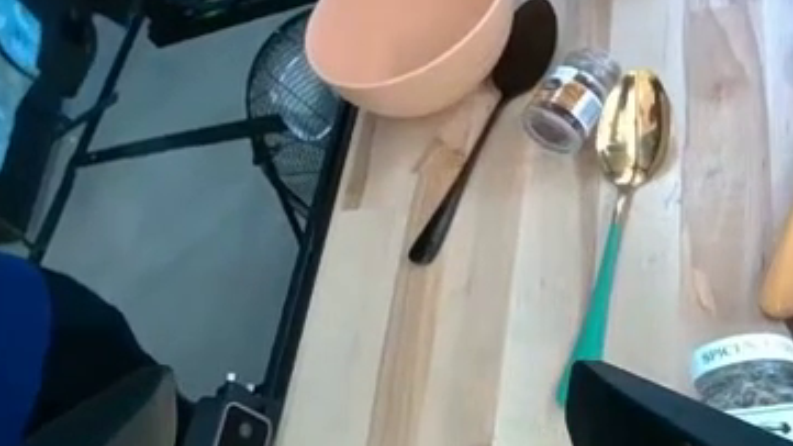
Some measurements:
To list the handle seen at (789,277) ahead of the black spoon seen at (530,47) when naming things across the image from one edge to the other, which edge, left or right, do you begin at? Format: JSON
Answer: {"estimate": "right"}
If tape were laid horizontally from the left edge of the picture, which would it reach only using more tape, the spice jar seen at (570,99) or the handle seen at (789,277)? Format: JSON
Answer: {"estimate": "the handle"}
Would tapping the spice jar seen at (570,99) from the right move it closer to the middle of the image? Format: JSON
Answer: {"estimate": "yes"}
